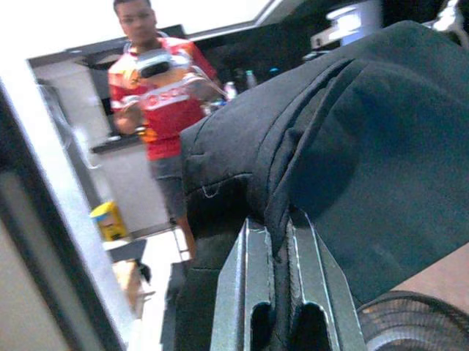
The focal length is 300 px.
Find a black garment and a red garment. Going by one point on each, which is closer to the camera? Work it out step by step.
Black garment: pixel (354, 138), depth ≈ 11.3 cm
Red garment: pixel (170, 110), depth ≈ 133.4 cm
Compare the depths: 11.3 < 133.4
Closer: black garment
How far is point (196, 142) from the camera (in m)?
0.137
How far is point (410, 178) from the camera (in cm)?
11.8
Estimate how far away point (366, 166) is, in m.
0.116
